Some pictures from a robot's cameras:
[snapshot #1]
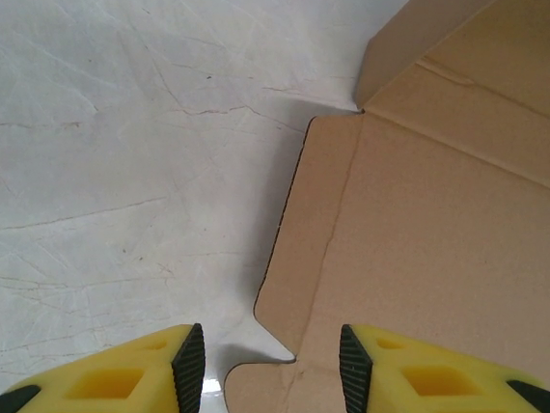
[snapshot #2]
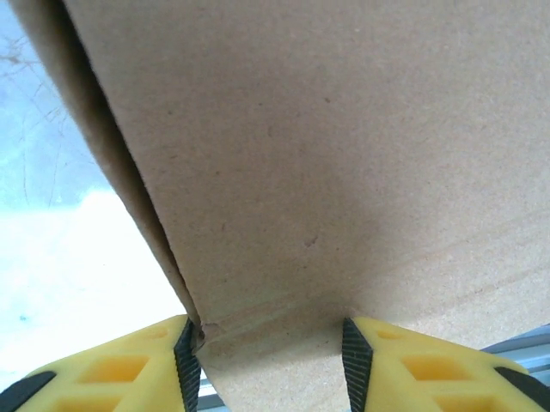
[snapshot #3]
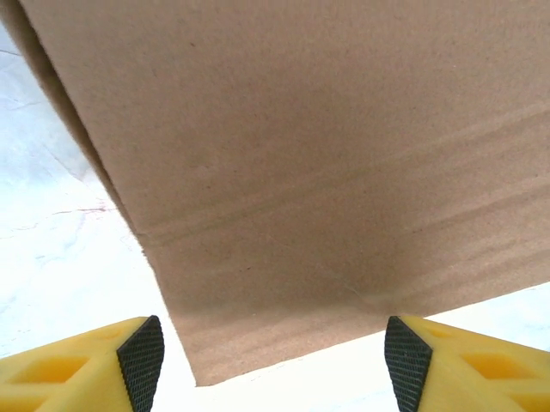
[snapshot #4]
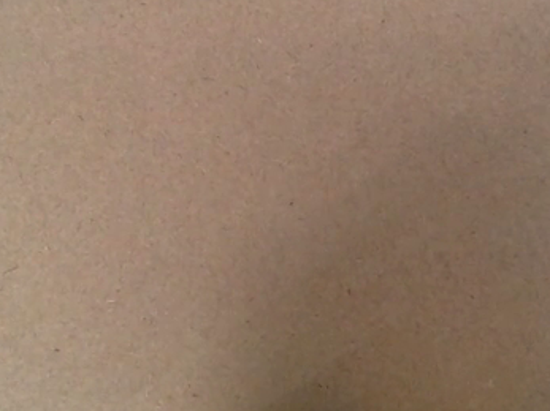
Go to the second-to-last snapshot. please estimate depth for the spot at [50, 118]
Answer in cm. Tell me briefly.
14.5 centimeters, roughly.
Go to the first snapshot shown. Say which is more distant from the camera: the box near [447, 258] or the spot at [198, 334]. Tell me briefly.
the box near [447, 258]
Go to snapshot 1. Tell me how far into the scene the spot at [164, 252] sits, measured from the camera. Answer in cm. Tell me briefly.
Approximately 20.7 centimeters.
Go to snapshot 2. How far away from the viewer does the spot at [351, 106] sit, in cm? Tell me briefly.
Estimated at 6.9 centimeters.
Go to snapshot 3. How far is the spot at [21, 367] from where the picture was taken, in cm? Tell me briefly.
Roughly 6.4 centimeters.
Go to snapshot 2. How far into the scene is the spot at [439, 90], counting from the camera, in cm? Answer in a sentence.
It's roughly 7.2 centimeters from the lens.
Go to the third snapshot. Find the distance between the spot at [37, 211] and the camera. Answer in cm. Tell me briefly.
15.8 centimeters from the camera.
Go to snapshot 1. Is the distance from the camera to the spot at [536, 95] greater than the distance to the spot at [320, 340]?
yes
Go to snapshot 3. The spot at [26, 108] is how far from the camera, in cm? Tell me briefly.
Close to 14.4 centimeters.
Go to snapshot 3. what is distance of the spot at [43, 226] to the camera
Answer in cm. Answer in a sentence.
It's about 16.1 centimeters away.
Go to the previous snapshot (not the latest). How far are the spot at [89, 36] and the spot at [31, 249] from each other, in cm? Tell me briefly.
Best guess: 12.6 centimeters.
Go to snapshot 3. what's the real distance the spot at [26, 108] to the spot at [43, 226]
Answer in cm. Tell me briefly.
Looks like 5.5 centimeters.
